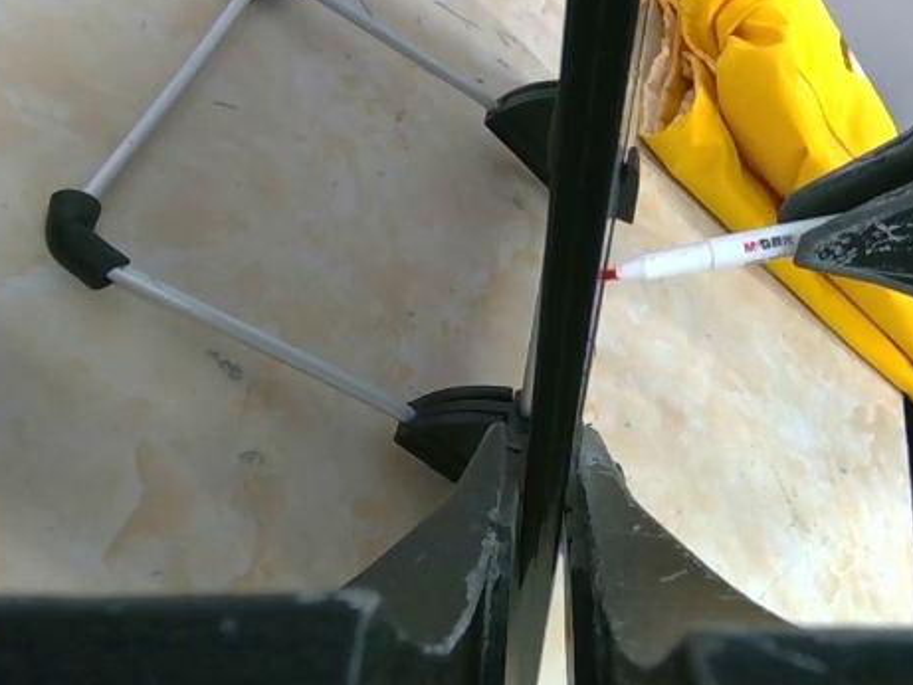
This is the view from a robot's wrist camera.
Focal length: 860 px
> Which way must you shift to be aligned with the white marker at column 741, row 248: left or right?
Right.
